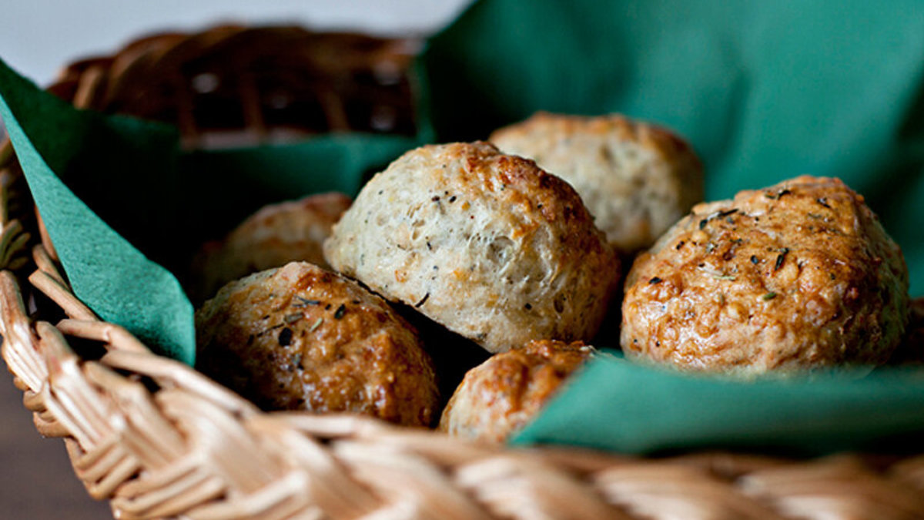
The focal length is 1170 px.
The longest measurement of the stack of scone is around 15.5 centimetres.
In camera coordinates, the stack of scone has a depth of 26.0 centimetres.
